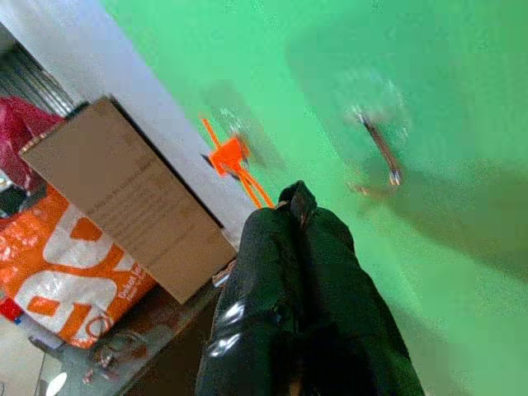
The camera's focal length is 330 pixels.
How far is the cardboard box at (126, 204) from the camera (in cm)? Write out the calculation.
Physical size ≈ 15.8 cm
Endpoints: (102, 229), (166, 165)
Size in the image = √((166 - 102)² + (229 - 165)²) = 91 px
Depth = focal length · physical size / size in the image = 330 · 15.8 / 91 = 57.3 cm
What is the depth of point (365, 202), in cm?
13.3
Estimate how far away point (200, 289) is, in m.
0.665
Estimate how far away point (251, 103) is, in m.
0.157
